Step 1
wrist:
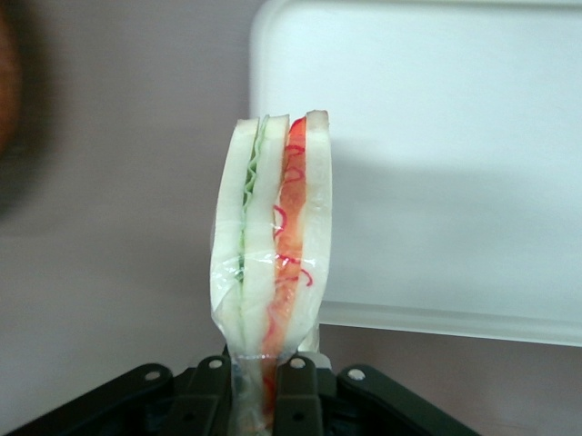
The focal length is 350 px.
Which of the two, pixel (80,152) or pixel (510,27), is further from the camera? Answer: Pixel (80,152)
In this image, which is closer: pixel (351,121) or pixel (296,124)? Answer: Pixel (296,124)
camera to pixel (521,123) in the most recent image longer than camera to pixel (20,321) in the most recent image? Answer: No
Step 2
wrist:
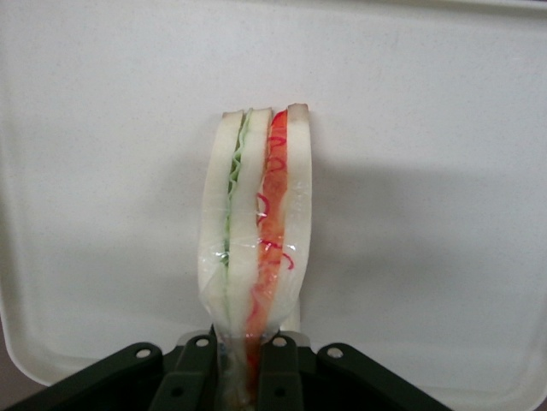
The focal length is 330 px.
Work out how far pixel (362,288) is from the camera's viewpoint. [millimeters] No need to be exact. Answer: About 221 mm
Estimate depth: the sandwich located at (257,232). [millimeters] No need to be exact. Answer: About 136 mm
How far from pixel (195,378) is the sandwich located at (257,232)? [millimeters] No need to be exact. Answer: About 60 mm
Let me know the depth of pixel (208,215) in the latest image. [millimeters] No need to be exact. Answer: About 141 mm
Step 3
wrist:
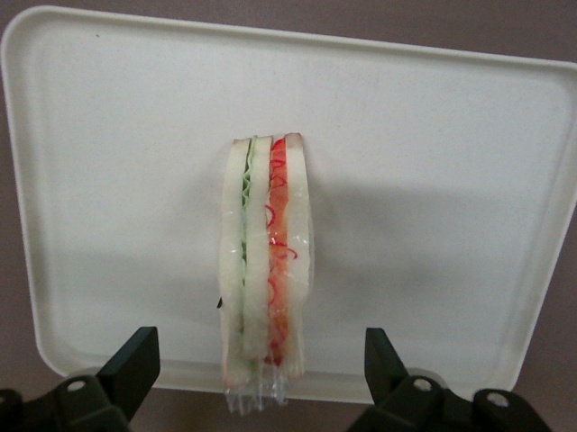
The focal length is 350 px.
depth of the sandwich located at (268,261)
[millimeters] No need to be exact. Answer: About 176 mm
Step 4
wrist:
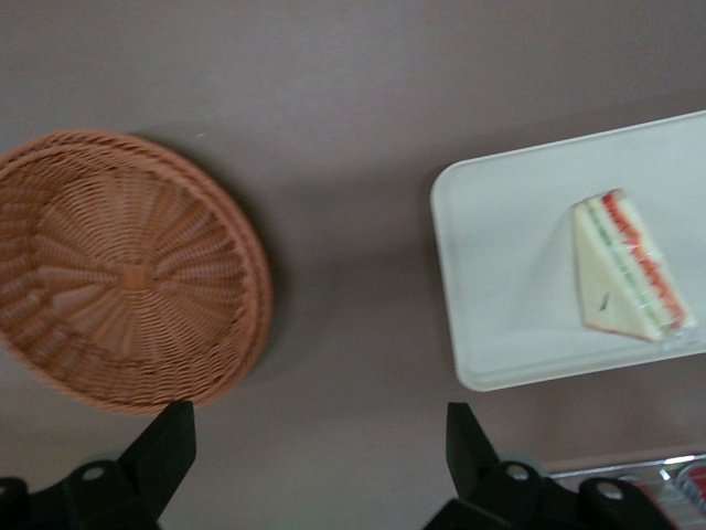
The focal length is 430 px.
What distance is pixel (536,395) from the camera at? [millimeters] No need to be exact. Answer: About 511 mm
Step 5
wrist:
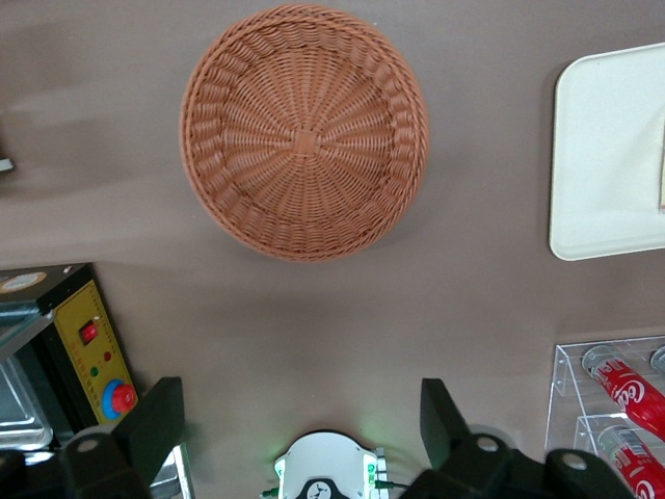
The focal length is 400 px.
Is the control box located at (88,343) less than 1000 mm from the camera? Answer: Yes
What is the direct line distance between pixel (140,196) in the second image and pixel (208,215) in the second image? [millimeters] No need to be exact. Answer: About 86 mm
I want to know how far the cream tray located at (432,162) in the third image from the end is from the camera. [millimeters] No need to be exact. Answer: About 239 mm
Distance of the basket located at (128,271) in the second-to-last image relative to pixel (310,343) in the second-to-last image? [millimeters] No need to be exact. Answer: About 207 mm
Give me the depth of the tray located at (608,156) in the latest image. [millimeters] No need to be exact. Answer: About 522 mm
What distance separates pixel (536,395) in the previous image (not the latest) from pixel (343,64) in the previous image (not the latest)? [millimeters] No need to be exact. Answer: About 425 mm
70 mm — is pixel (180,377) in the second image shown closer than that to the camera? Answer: No
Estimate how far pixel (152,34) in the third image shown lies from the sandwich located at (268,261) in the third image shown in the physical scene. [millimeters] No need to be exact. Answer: About 161 mm
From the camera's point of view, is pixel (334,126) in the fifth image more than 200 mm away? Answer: Yes
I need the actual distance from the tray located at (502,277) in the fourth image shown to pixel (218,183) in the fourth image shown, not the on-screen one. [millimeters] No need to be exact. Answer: About 309 mm
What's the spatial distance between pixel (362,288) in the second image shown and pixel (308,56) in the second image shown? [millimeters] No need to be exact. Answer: About 147 mm
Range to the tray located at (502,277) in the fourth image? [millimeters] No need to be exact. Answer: About 458 mm
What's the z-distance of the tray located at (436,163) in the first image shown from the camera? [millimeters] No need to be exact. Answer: About 278 mm
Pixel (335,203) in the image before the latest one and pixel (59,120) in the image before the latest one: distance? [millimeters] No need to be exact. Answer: About 273 mm
